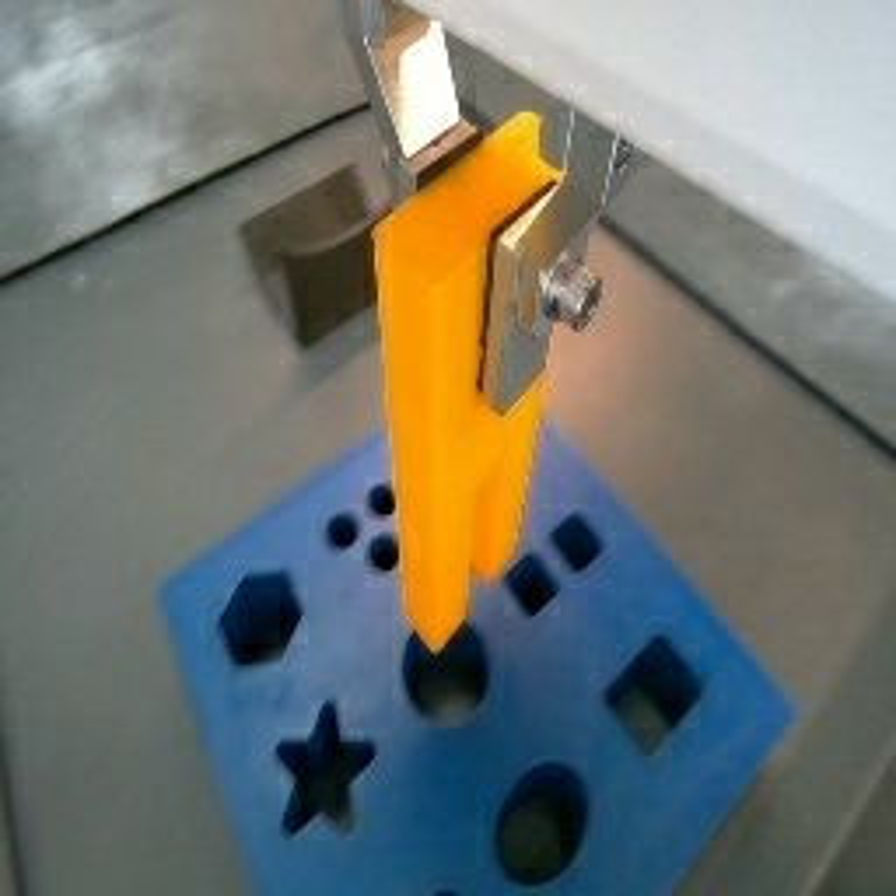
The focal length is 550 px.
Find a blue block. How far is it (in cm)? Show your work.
Pixel: (593, 722)
Endpoints: (188, 684), (743, 650)
Apparent span = sqrt((743 - 188)^2 + (684 - 650)^2) = 556 px
Real span ≈ 27.0 cm
Distance from the camera = focal length * real span / apparent span = 550 * 27.0 / 556 = 26.7 cm
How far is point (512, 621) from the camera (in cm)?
27.5
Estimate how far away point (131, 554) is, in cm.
35.6
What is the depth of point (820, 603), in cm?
32.9
